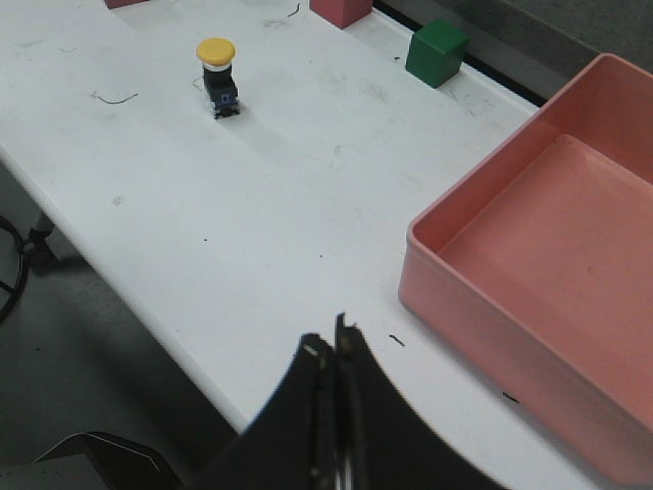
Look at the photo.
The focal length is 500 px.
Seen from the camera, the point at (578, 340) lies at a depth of 16.9 in.
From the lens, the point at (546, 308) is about 17.5 in away.
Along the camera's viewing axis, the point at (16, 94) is 21.5 in out.
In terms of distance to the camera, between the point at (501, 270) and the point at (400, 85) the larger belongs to the point at (400, 85).
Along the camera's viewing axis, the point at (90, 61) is 23.0 in out.
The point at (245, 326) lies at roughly 16.6 in from the camera.
